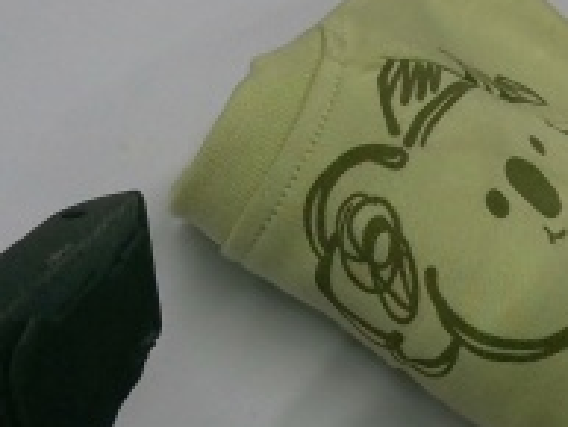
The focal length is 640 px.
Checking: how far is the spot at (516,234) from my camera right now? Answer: 122 mm
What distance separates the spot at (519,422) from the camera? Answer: 117 mm
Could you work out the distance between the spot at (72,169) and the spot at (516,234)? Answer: 116 mm
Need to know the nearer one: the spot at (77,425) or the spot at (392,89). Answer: the spot at (77,425)
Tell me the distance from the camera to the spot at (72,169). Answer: 178 mm
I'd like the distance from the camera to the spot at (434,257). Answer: 118 mm
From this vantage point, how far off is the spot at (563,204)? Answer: 132 mm
